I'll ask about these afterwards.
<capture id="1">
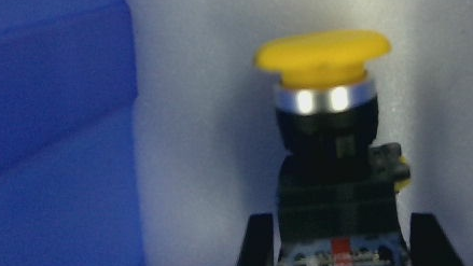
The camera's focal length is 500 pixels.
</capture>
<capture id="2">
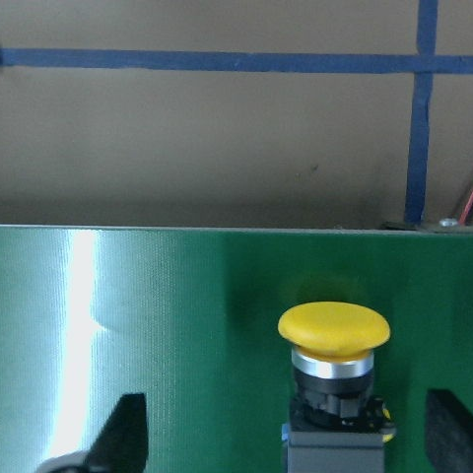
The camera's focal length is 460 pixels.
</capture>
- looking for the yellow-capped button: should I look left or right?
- Right.
